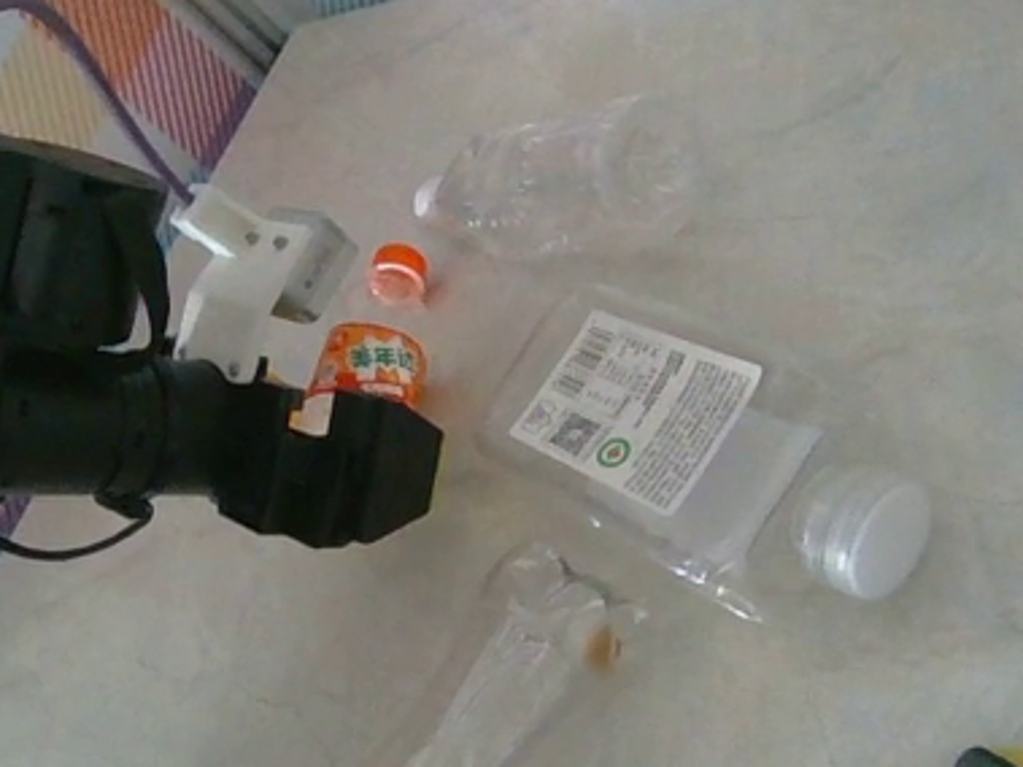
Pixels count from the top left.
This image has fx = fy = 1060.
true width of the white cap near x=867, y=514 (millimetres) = 41
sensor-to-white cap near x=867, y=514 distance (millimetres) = 311
